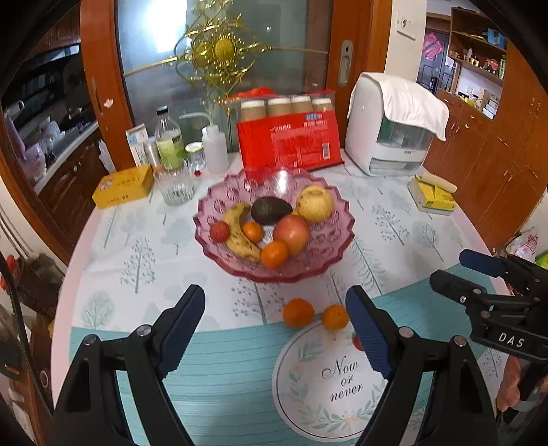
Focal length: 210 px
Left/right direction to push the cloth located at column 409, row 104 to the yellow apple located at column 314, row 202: left.
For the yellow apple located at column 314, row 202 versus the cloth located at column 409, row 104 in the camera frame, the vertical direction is down.
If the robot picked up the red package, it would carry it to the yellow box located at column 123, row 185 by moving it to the left in the frame.
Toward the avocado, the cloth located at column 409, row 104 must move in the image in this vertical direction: down.
